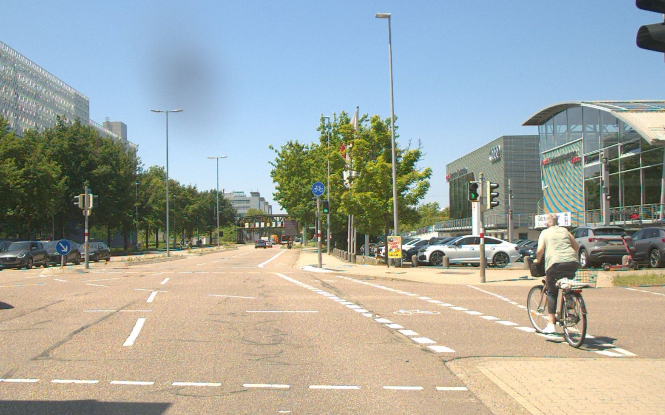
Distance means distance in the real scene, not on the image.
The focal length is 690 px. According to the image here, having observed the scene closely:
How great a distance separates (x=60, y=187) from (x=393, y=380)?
73.2 m

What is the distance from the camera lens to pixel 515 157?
245ft

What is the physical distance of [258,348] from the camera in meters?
8.83

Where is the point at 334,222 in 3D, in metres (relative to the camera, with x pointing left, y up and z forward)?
(-0.16, -1.17, 54.80)

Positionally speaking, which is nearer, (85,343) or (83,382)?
(83,382)

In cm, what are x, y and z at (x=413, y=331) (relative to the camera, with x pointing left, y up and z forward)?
(-122, -179, 1040)

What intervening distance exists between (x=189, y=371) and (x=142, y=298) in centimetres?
877

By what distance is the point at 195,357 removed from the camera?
8.20m

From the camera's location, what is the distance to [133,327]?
1073 cm

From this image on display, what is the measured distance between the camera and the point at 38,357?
26.5 feet

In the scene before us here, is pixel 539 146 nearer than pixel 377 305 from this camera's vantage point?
No

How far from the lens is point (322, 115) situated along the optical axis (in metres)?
64.6

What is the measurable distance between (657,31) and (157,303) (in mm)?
11719

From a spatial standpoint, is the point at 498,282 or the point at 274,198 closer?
the point at 498,282

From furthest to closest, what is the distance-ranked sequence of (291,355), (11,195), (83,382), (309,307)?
(11,195), (309,307), (291,355), (83,382)

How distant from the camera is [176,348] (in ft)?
28.9

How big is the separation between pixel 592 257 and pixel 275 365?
456 centimetres

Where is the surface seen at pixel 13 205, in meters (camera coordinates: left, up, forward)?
(31.63, 0.15, 67.20)

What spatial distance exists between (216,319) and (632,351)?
21.4 feet

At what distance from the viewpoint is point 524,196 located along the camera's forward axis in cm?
7454

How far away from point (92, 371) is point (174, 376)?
0.89 meters

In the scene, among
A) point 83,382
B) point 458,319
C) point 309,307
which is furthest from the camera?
point 309,307

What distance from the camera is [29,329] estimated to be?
1047 cm
